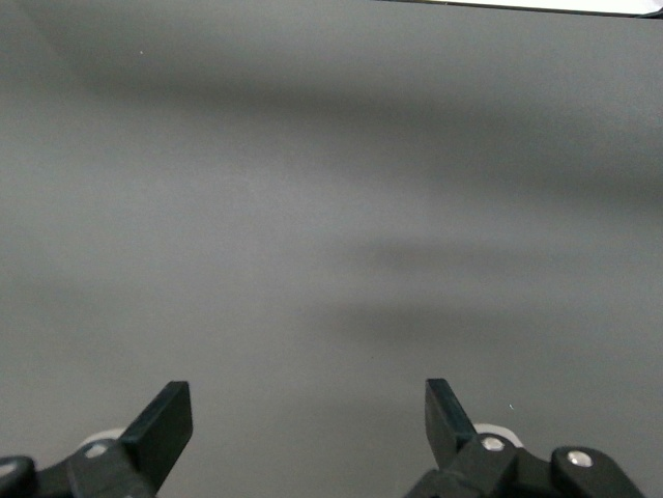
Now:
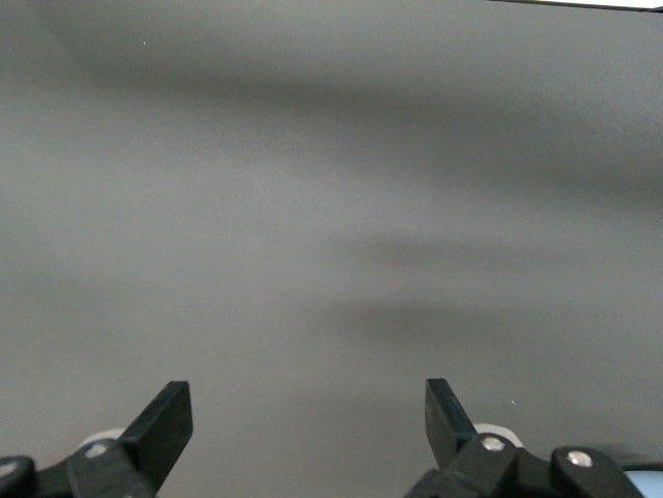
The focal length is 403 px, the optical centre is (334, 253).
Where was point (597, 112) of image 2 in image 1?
[590, 117]
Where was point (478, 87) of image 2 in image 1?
[472, 93]
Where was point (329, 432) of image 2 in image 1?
[328, 436]
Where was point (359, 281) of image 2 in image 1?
[356, 286]
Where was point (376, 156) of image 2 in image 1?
[372, 161]
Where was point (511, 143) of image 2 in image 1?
[505, 148]
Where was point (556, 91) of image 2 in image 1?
[550, 96]
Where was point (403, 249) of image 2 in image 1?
[399, 254]
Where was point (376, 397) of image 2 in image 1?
[374, 401]
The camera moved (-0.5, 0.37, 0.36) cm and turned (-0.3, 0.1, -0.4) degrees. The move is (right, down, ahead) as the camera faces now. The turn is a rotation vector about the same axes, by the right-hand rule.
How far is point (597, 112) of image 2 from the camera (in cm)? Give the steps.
Same point in image 1: (590, 117)
Lens distortion: small
Corrected for the turn = (590, 117) rotated by (0.3, -0.1, 0.4) degrees = (590, 117)
Disparity in x = 590 − 597 = -7 px, too small to triangulate
Estimated depth ≈ 45.1 cm
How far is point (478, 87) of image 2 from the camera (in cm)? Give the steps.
Same point in image 1: (472, 93)
Lens distortion: small
Corrected for the turn = (472, 93) rotated by (0.3, -0.1, 0.4) degrees = (473, 92)
Disparity in x = 473 − 478 = -5 px, too small to triangulate
Estimated depth ≈ 45.1 cm
